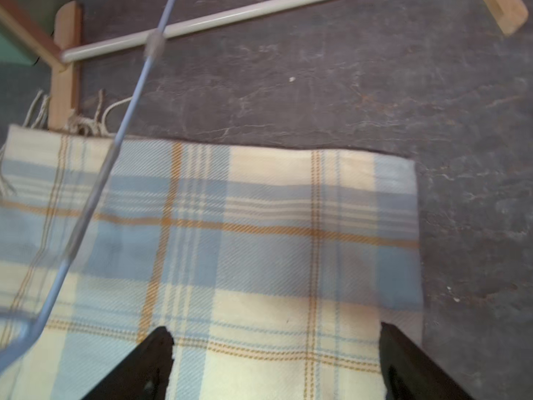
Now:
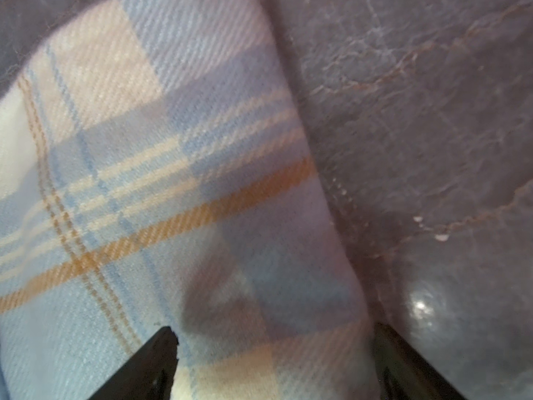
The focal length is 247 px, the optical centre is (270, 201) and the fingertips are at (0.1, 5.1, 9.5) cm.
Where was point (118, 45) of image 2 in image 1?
[366, 167]
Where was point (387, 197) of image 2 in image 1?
[439, 273]
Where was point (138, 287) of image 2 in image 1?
[330, 254]
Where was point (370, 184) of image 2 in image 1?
[433, 265]
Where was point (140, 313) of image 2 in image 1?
[327, 266]
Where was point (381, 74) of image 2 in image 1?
[449, 227]
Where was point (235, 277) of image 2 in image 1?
[372, 272]
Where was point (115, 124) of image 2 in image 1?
[354, 190]
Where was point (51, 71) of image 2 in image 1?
[335, 159]
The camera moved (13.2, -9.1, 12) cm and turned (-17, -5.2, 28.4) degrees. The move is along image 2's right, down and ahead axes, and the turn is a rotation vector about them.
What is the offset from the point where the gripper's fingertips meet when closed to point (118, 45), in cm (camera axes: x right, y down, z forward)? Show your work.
Same point in image 1: (366, 167)
Lens distortion: small
With the camera's turn undone = (366, 167) rotated by (17, 5.2, -28.4) degrees = (353, 30)
Parallax in x = 353 - 118 = 235 px
Pixels from centre = 353 - 270 = 83 px
Depth = (focal length * move right - pixels from centre * move ahead) / parallax = (247 * 13.2 - 83 * 12) / 235 = (3260.4 - 996) / 235 = 2264.4 / 235 = 9.6 cm
Right of the camera ≈ -6.0 cm
Down from the camera ≈ -5.7 cm
From the fingertips = (right, down, depth) - fingertips = (-6.0, -5.7, 9.6) - (0.1, 5.1, 9.5) = (-6.1, -10.8, 0.1) cm
If I closed now, would that point be between the fingertips? no
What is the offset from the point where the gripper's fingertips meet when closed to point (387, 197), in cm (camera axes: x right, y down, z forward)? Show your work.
Same point in image 1: (439, 273)
Lens distortion: small, but non-square pixels can throw off triangulation
Depth by eye ≈ 10.1 cm
Right of the camera = (x - centre x) * depth / focal length = (387 - 270) * 10.1 / 247 = 4.8 cm
Down from the camera = (y - centre y) * depth / focal length = (197 - 201) * 10.1 / 247 = -0.2 cm
From the fingertips = (right, down, depth) - fingertips = (4.8, -0.2, 10.1) - (0.1, 5.1, 9.5) = (4.7, -5.3, 0.6) cm
If I closed now, would that point be between the fingertips? no
